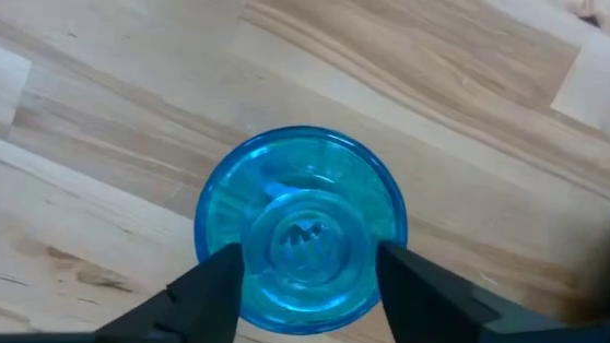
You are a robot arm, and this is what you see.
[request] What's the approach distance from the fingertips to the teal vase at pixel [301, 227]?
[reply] about 1 cm
